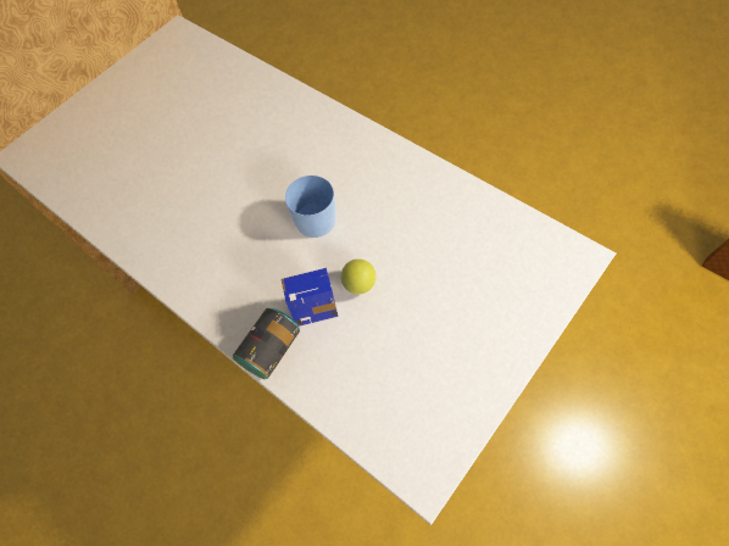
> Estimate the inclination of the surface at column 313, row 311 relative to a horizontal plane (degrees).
90°
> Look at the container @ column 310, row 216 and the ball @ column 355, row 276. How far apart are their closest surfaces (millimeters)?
98 mm
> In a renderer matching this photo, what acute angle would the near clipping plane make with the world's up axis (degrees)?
61°
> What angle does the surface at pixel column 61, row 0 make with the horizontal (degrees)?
90°
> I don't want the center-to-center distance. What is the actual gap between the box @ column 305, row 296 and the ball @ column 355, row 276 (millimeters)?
22 mm
